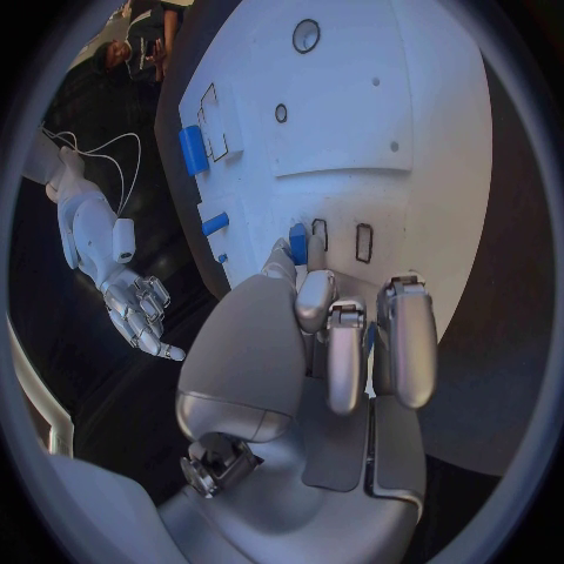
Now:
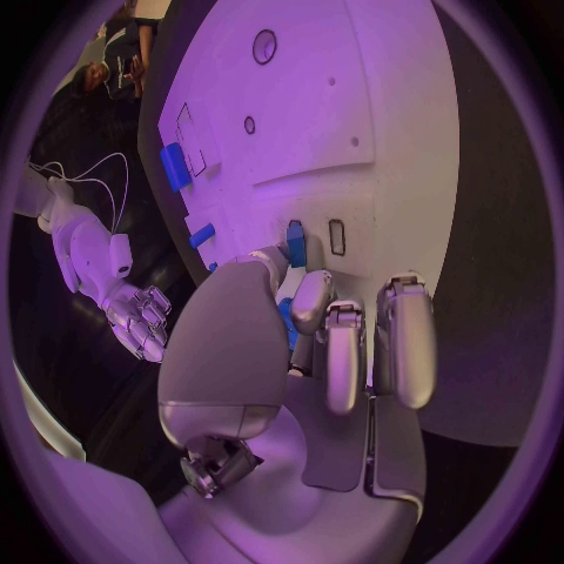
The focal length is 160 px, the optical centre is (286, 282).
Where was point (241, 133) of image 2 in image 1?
[270, 121]
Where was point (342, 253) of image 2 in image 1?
[367, 260]
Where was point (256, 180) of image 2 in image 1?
[282, 172]
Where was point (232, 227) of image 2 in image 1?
[247, 219]
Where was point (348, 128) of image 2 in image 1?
[388, 132]
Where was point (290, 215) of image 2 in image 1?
[315, 213]
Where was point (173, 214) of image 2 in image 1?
[185, 199]
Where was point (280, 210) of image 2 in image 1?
[304, 207]
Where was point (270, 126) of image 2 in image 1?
[304, 117]
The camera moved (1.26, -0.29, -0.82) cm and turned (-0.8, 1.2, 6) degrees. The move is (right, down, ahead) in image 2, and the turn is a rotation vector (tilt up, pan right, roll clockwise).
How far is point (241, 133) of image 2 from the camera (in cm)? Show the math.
Match in image 1: (270, 121)
Lens distortion: too large to triangulate
Estimated depth ≈ 11.3 cm
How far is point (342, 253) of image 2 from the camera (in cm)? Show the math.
Match in image 1: (367, 260)
Lens distortion: too large to triangulate
Estimated depth ≈ 12.2 cm
